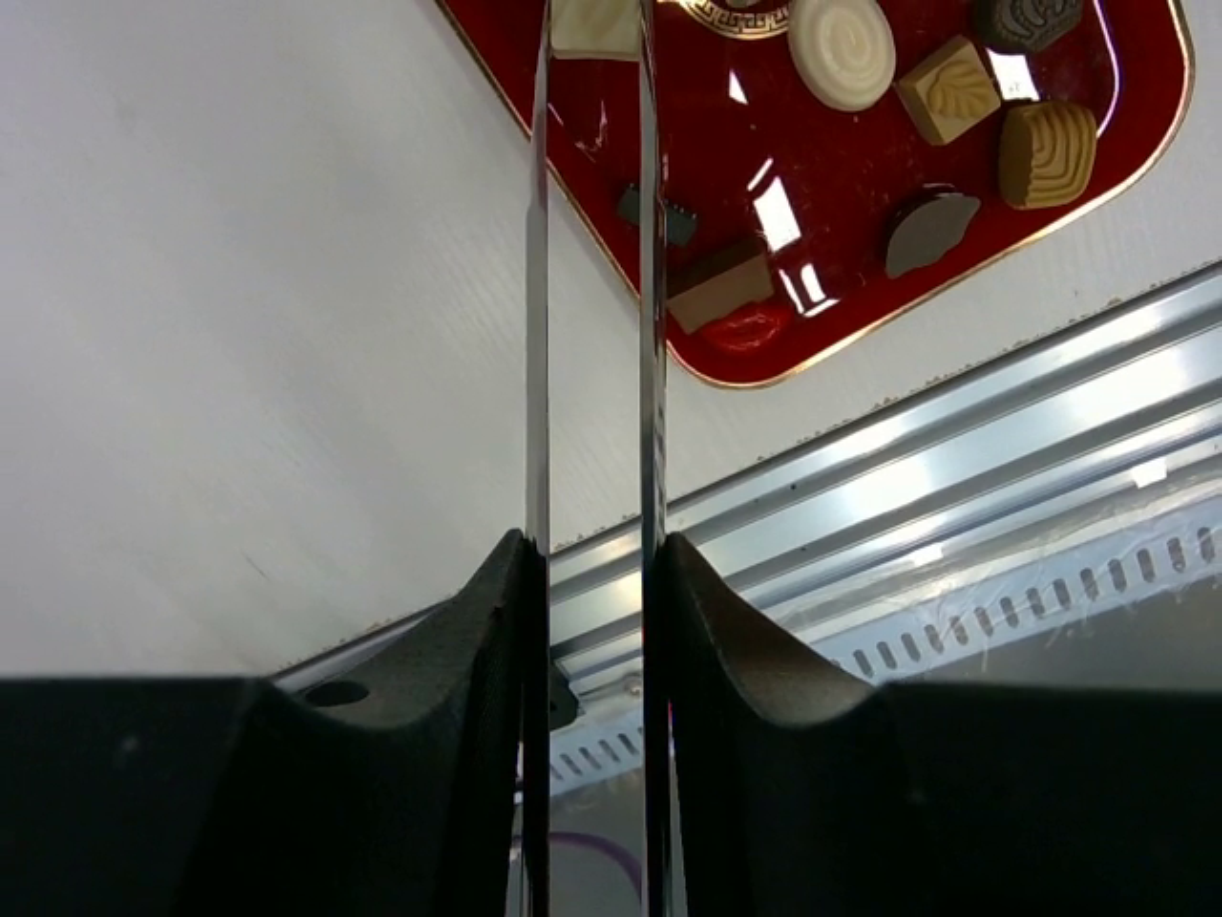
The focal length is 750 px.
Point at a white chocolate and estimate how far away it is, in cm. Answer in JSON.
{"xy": [842, 46], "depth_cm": 21.3}
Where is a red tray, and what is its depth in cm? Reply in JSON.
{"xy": [745, 125], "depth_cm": 23.4}
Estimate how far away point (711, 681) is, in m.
0.08
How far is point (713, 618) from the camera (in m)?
0.10
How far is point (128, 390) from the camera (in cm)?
29.8
